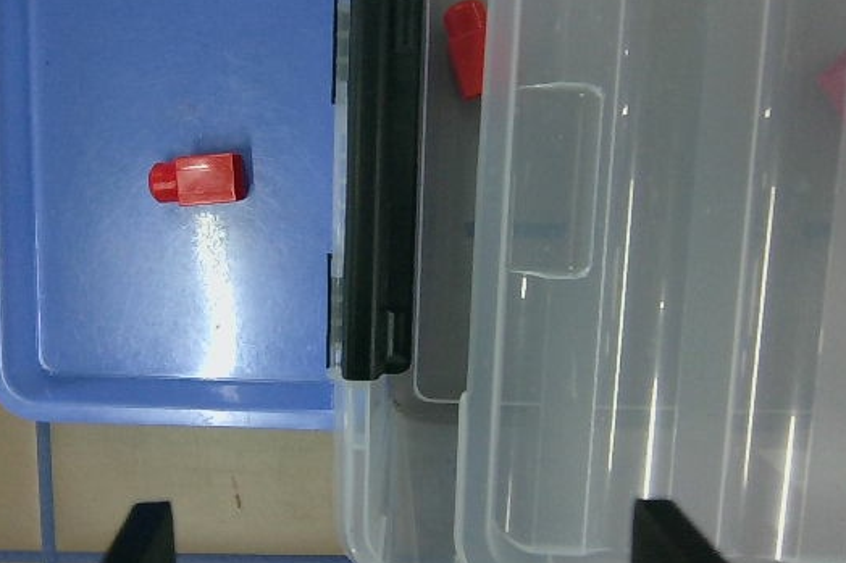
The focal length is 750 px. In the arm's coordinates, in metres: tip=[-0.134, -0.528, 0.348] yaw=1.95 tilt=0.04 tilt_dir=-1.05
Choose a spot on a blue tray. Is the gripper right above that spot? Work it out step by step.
Blue tray: pixel (146, 33)
Where the gripper would land: (391, 323)
Offset right in the image: about -0.156 m
Offset up in the image: about 0.157 m
Image right, in the arm's axes = (cos(yaw), sin(yaw)) = (cos(1.95), sin(1.95)) = (-0.370, 0.929)
Image up, in the arm's axes = (-sin(yaw), cos(yaw)) = (-0.929, -0.370)
Move = offset right * image right + offset up * image up = -0.156 * (-0.370, 0.929) + 0.157 * (-0.929, -0.370) = (-0.088, -0.203) m
Target = tip + move = (-0.134, -0.528) + (-0.088, -0.203) = (-0.222, -0.731) m
Distance to move = sqrt((-0.088)^2 + (-0.203)^2) = 0.221 m
Lined up (within 0.02 m)? 0.221 >= 0.02, so no
